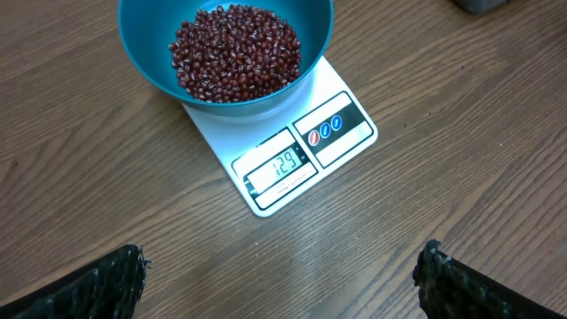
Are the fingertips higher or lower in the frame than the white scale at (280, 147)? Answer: Lower.
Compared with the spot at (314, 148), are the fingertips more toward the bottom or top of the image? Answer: Bottom.
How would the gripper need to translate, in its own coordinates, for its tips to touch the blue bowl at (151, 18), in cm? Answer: Left: 12 centimetres, up: 7 centimetres and forward: 21 centimetres.
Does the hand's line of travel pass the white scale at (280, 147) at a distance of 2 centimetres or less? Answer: No.
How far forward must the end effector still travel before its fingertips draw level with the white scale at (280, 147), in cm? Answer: ~19 centimetres.
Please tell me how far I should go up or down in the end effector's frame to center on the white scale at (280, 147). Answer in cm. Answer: Down: 4 centimetres.
